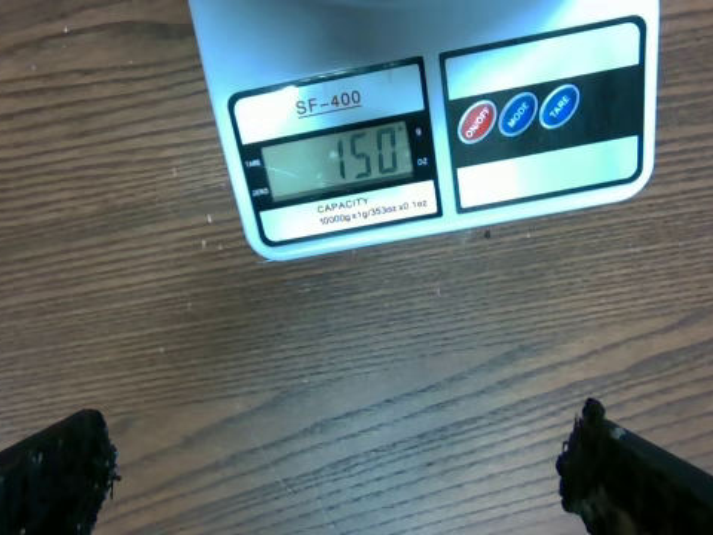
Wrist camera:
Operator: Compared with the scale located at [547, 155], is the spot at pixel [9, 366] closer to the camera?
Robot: no
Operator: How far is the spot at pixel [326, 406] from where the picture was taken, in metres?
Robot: 0.21 m from the camera.
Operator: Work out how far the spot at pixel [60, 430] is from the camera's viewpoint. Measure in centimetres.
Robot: 8 cm from the camera.
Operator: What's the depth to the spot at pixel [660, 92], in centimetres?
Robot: Somewhere near 19 cm.
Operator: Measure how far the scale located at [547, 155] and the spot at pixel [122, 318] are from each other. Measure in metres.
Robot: It's about 0.18 m.
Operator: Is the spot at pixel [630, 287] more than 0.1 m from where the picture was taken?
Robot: yes
